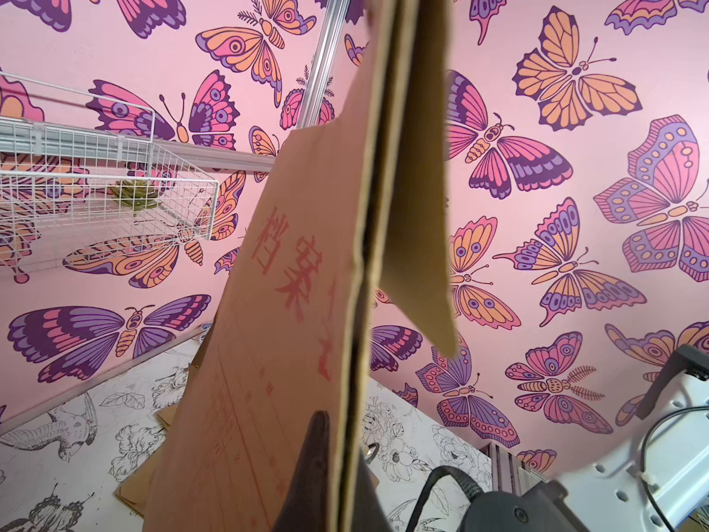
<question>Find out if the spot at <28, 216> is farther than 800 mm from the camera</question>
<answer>No.</answer>
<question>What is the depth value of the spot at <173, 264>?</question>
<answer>598 mm.</answer>
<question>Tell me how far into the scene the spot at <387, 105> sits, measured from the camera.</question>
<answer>73 mm.</answer>
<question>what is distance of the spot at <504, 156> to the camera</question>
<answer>638 mm.</answer>
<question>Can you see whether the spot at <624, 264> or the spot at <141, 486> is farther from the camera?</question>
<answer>The spot at <624, 264>.</answer>
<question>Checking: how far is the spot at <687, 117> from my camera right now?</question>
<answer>531 mm.</answer>
